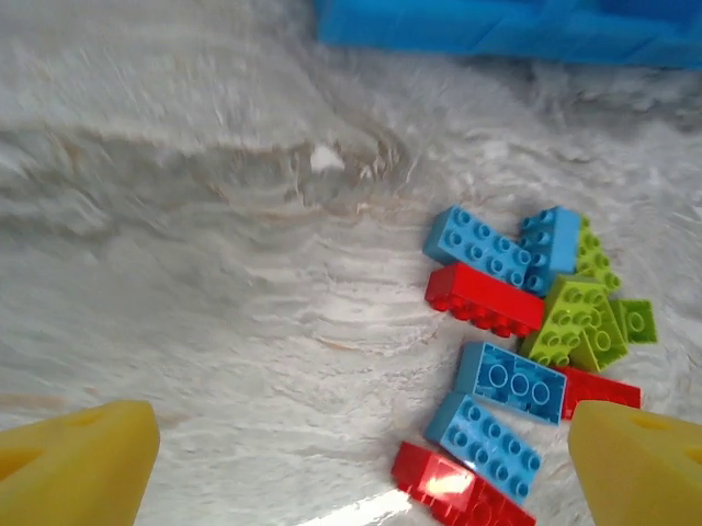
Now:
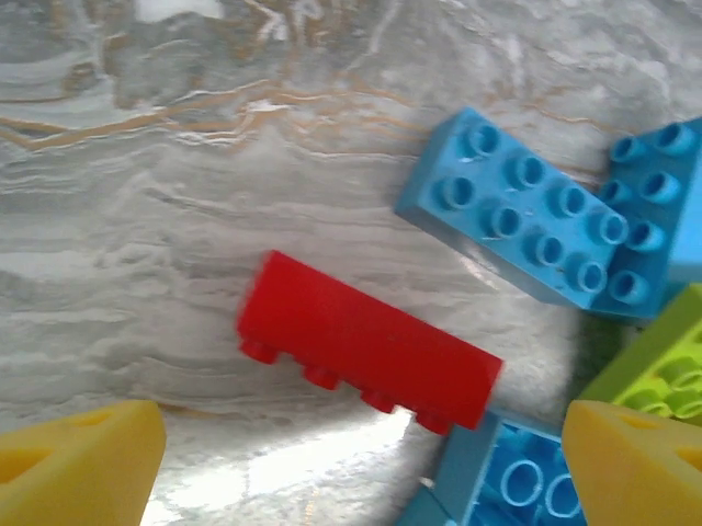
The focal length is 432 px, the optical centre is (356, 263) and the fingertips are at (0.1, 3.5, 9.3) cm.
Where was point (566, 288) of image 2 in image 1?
[506, 284]
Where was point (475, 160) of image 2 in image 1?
[460, 226]
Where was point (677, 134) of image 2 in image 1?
[546, 214]
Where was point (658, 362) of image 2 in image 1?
[550, 313]
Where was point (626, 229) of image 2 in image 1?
[530, 257]
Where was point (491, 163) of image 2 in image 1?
[467, 228]
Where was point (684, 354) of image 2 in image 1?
[561, 308]
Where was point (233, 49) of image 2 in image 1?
[349, 182]
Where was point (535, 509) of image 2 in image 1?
[506, 389]
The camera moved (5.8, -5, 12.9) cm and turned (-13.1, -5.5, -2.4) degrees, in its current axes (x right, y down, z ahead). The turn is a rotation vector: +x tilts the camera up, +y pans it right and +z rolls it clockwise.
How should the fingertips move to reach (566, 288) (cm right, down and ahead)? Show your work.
Match in image 1: (506, 284)
Lens distortion: small
Without the rotation = (506, 284) rotated by (13.1, 5.5, 2.4) degrees = (558, 191)
Parallax in y = 191 − 288 = -97 px
Pixels from centre = 191 − 263 = -72 px
Depth = (focal length × move down − pixels from centre × move ahead) / parallax = (432 × (-5) − (-72) × 12.9) / (-97) = (-2160 − (-928.8)) / (-97) = -1231.2 / (-97) = 12.7 cm
Right of the camera = (x − centre x) × depth / focal length = (566 − 356) × 12.7 / 432 = 6.2 cm
Down from the camera = (y − centre y) × depth / focal length = (288 − 263) × 12.7 / 432 = 0.7 cm
Offset = (right, down, depth) − fingertips = (6.2, 0.7, 12.7) − (0.1, 3.5, 9.3) = (6.1, -2.8, 3.4) cm
Is that point where the fingertips would close? no
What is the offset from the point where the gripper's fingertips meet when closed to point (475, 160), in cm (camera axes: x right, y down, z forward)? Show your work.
Match in image 1: (460, 226)
Lens distortion: small
Without the rotation = (460, 226) rotated by (13.1, 5.5, 2.4) degrees = (515, 126)
Parallax in x = 515 − 475 = 40 px
Pixels from centre = 515 − 356 = 159 px
Depth = (focal length × move right − pixels from centre × move ahead) / parallax = (432 × 5.8 − 159 × 12.9) / 40 = (2505.6 − 2051.1) / 40 = 454.5 / 40 = 11.4 cm
Right of the camera = (x − centre x) × depth / focal length = (475 − 356) × 11.4 / 432 = 3.1 cm
Down from the camera = (y − centre y) × depth / focal length = (160 − 263) × 11.4 / 432 = -2.7 cm
Offset = (right, down, depth) − fingertips = (3.1, -2.7, 11.4) − (0.1, 3.5, 9.3) = (3.0, -6.2, 2.1) cm
Is that point where the fingertips would close? no
